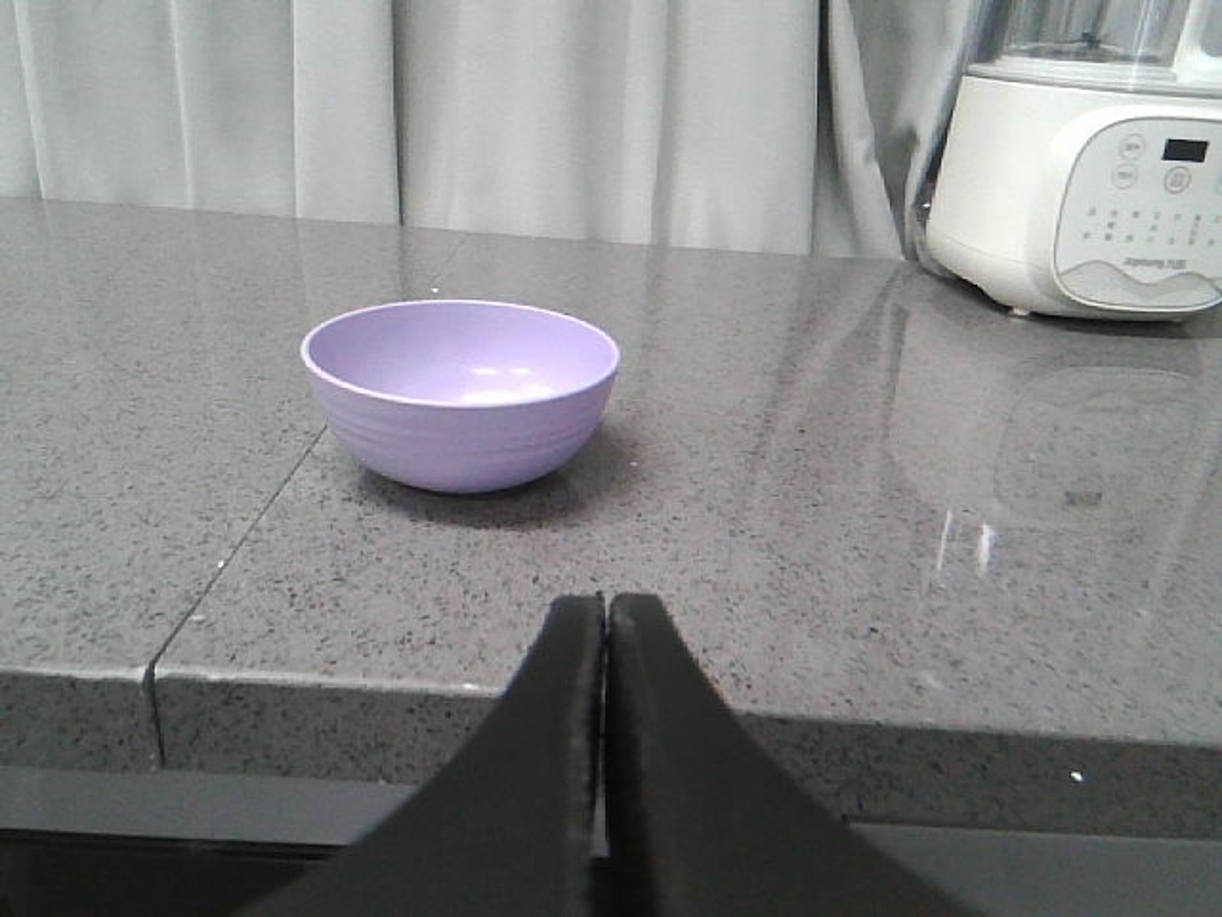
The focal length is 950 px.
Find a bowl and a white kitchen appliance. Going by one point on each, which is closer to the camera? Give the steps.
Bowl: pixel (524, 373), depth ≈ 45.6 cm
White kitchen appliance: pixel (1075, 205), depth ≈ 64.7 cm
Comparison: 45.6 < 64.7
Answer: bowl
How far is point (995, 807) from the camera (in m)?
0.304
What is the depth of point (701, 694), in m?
0.091
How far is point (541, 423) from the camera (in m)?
0.359
